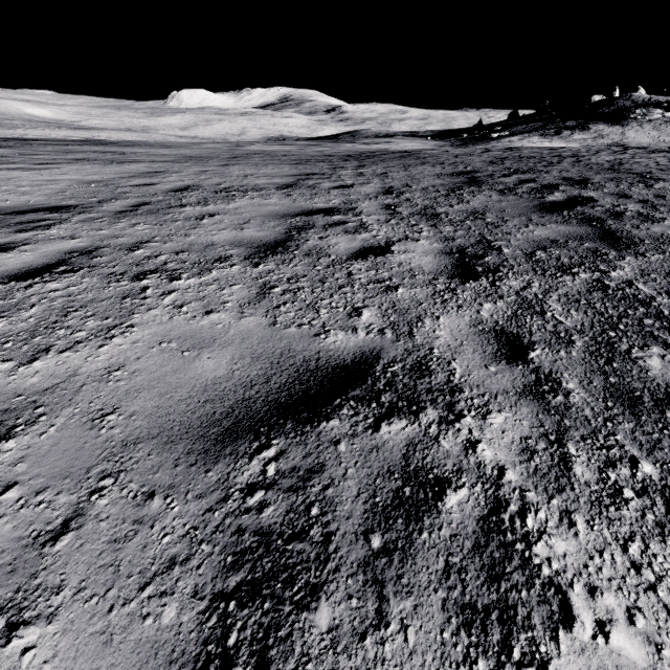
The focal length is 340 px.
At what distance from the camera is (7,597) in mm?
1061

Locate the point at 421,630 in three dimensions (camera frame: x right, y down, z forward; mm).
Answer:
(263, 900, 1020)

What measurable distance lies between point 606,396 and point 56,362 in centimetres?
325

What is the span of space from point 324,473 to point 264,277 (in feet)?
7.00

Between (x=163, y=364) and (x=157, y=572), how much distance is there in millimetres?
1186

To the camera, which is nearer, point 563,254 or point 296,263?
point 296,263

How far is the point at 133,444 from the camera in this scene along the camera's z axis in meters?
1.55

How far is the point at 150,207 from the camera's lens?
17.4ft

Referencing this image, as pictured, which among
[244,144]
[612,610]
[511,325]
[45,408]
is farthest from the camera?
[244,144]

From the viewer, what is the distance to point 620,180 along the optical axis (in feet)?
24.1

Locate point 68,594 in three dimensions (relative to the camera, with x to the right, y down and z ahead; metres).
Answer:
(-0.85, 0.83, 1.07)

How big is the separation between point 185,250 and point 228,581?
11.1 feet

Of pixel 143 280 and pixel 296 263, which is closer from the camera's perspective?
pixel 143 280

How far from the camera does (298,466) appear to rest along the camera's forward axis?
1479 mm

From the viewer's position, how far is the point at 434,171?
9.27 meters

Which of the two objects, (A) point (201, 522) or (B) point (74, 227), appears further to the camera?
(B) point (74, 227)

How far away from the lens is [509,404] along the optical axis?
1834 mm

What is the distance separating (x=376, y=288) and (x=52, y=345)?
2.41 metres

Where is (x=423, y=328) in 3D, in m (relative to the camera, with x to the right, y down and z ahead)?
(0.65, -0.05, 2.47)

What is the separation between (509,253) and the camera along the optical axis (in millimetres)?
3809

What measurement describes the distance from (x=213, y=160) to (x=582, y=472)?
41.6 feet

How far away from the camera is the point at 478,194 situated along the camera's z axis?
645 cm

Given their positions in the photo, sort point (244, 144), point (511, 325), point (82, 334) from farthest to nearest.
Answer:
1. point (244, 144)
2. point (511, 325)
3. point (82, 334)
